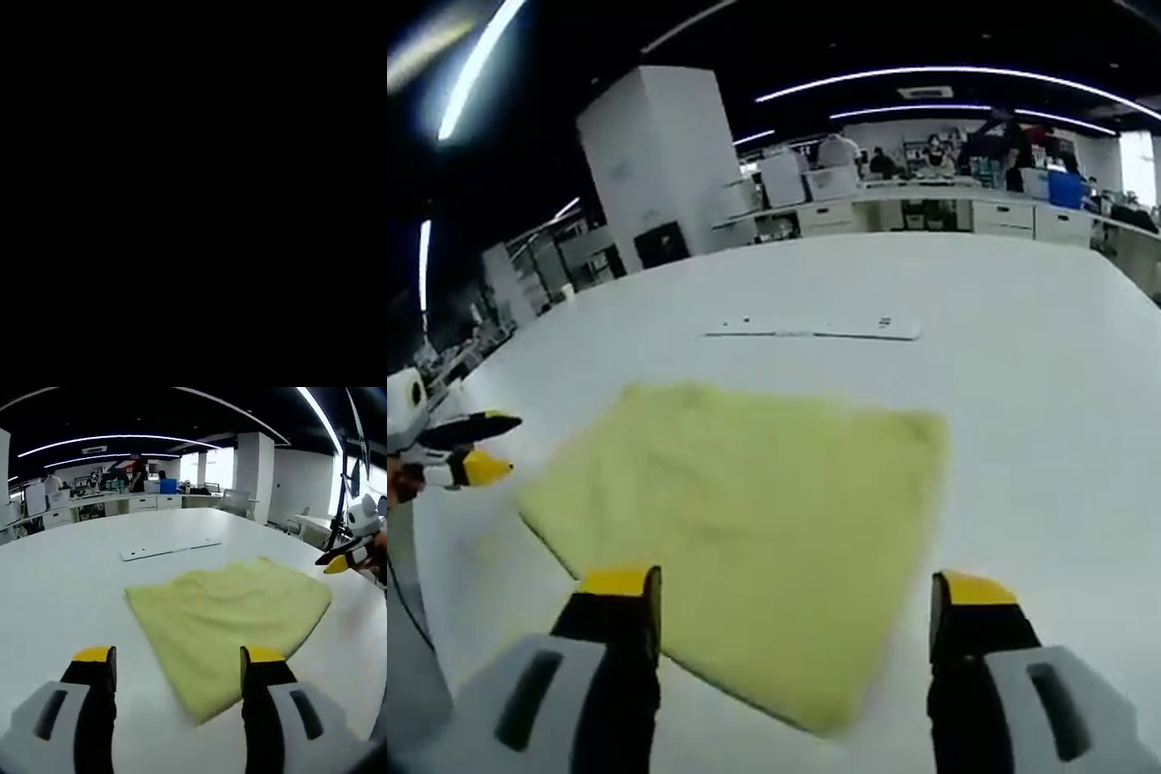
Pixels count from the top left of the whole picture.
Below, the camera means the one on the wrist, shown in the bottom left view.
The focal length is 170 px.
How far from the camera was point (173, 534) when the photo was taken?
55.8cm

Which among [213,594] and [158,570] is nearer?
[213,594]

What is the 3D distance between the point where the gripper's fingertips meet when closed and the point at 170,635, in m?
0.078

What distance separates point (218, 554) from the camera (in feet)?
1.461

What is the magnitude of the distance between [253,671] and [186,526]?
626 mm

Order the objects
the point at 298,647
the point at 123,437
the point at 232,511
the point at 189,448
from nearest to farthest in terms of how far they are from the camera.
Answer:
the point at 298,647 < the point at 232,511 < the point at 123,437 < the point at 189,448

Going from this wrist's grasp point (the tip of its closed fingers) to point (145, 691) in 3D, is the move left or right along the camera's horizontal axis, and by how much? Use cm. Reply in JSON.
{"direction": "left", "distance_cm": 3.0}

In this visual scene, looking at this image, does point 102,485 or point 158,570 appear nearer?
point 158,570

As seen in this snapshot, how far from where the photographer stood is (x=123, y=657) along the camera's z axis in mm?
169

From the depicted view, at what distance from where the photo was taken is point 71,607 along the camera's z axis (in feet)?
0.741

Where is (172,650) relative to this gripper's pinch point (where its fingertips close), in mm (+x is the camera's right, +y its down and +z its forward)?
(-8, 31, 54)

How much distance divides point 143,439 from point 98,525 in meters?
5.772

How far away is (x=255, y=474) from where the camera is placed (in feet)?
11.025

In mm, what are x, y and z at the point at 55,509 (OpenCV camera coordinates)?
(-1656, -873, 1421)

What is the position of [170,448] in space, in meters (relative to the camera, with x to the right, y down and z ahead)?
(-0.761, -5.237, 5.192)

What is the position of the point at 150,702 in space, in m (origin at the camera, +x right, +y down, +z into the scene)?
(-0.038, 0.117, 0.128)

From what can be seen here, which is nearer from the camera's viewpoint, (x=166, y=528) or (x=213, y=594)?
(x=213, y=594)

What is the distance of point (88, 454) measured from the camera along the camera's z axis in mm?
3762

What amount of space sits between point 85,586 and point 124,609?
0.114 m

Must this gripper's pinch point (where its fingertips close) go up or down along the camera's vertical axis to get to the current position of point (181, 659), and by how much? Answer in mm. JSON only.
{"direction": "down", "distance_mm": 37}

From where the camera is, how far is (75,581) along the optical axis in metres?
0.289

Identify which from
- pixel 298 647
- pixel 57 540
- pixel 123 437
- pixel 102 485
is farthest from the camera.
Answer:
pixel 102 485

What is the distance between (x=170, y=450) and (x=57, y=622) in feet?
24.015

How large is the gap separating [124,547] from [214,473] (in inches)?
228.19

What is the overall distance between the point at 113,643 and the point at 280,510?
5179 mm

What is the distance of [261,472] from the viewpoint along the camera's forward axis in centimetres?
329.9

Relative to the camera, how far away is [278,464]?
357.8 cm
